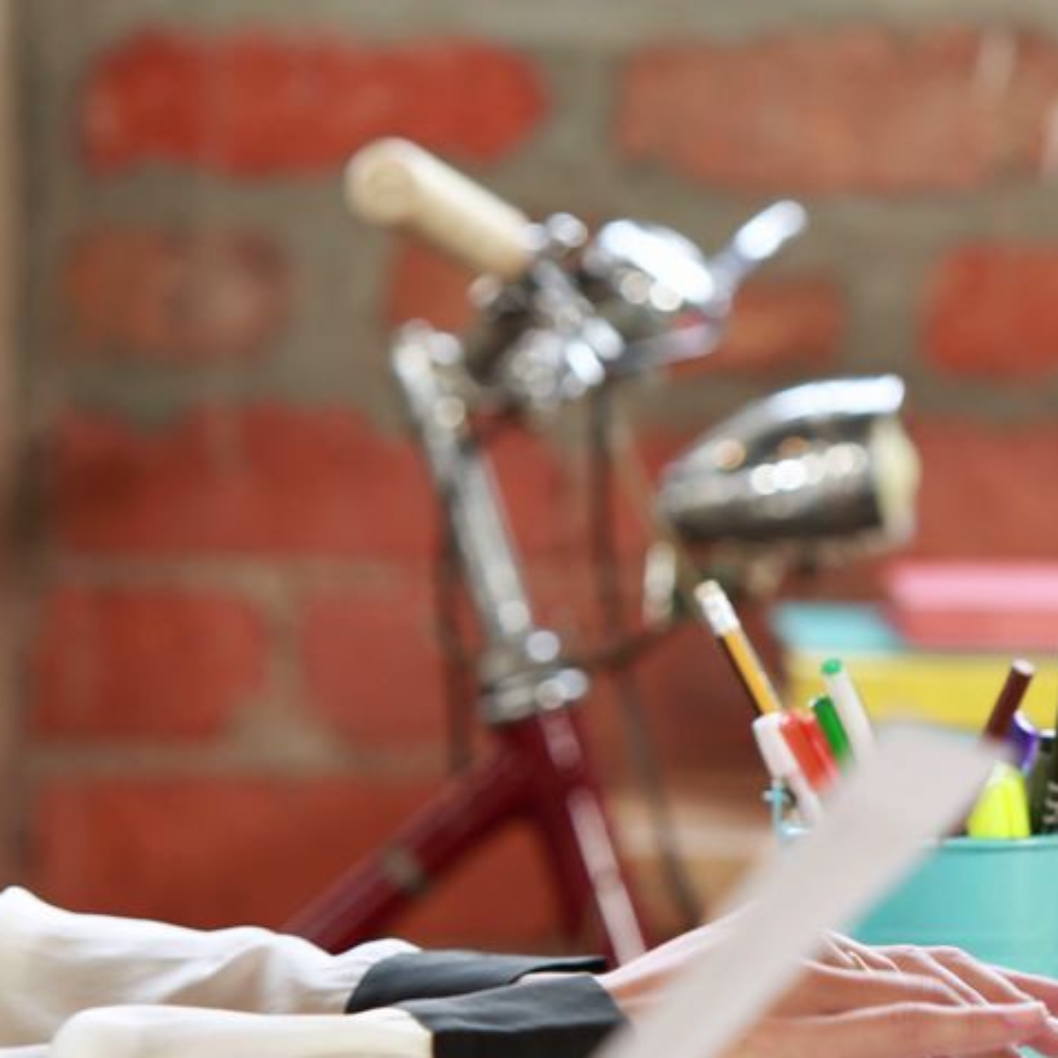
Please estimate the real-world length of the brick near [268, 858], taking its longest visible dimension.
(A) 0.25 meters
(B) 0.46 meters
(A) 0.25 meters
